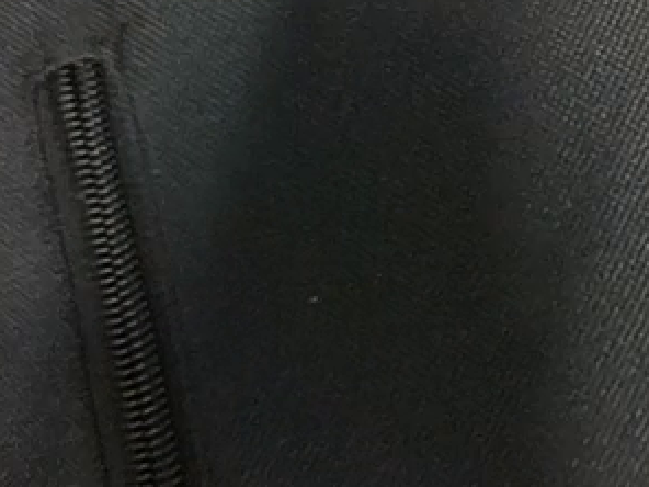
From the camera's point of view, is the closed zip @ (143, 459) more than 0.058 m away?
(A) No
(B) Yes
B
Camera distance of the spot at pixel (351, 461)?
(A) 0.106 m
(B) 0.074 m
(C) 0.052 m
A
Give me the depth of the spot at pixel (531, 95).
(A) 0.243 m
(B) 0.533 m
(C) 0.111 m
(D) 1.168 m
C
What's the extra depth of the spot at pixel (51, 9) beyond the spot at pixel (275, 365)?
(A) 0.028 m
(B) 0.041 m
A
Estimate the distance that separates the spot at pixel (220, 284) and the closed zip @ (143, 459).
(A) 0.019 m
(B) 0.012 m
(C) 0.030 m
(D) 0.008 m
C
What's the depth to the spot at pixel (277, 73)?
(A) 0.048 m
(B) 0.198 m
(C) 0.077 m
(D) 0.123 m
D
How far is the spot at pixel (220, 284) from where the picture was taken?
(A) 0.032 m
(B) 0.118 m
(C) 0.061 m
B
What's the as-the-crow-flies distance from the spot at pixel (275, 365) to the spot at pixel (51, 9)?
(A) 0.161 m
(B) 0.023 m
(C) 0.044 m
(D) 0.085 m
D
